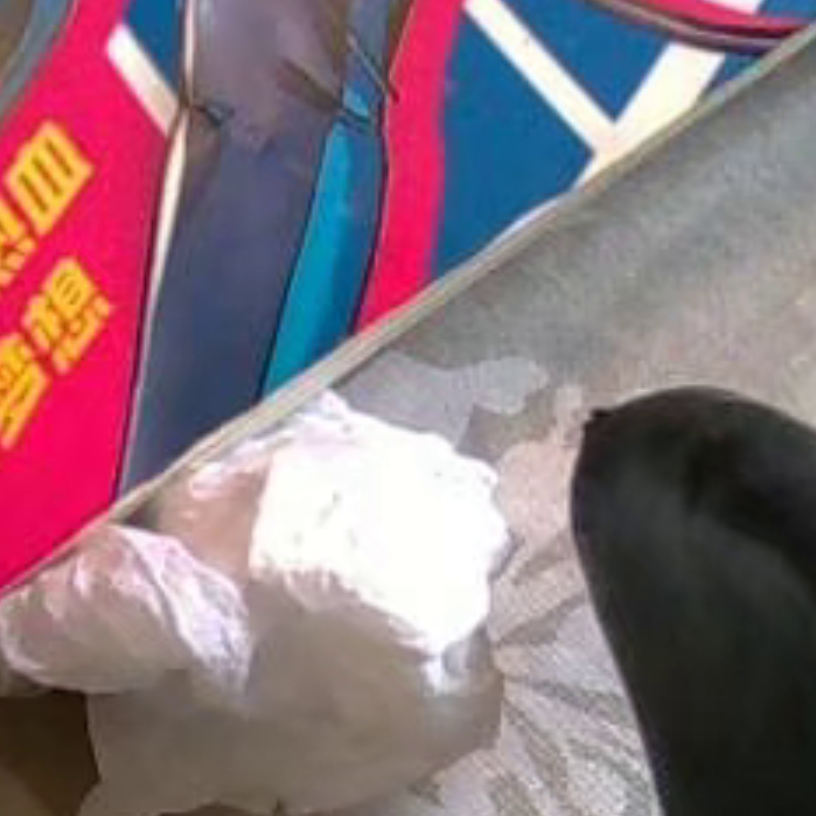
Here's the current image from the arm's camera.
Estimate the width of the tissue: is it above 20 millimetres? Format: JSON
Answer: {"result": true}
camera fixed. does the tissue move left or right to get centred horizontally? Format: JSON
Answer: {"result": "right"}
